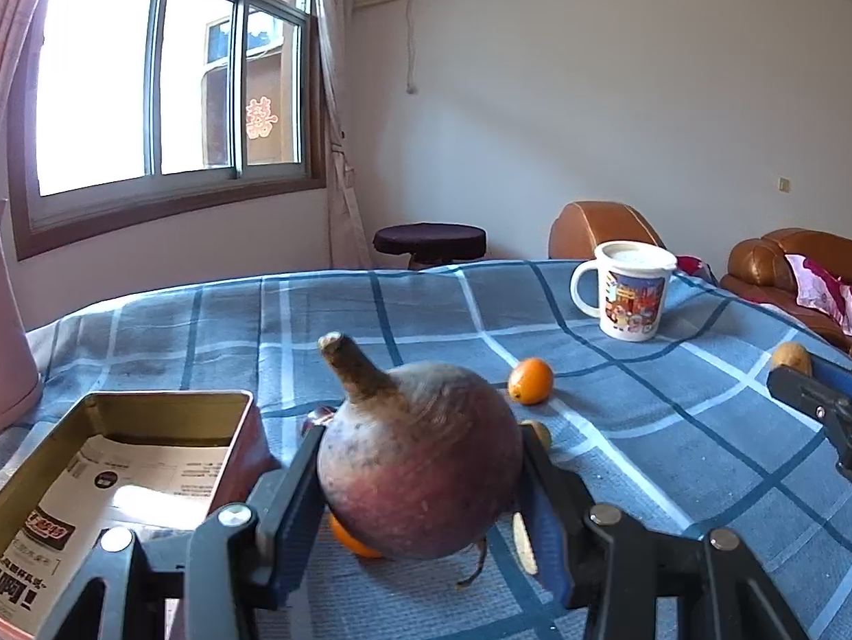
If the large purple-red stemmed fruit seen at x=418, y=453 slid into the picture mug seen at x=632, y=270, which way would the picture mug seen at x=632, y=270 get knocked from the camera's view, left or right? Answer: right
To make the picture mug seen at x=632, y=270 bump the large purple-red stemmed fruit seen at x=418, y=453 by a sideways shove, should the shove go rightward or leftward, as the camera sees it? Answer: leftward
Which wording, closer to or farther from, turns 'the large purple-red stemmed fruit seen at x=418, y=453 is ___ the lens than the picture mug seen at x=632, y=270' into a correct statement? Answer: closer to
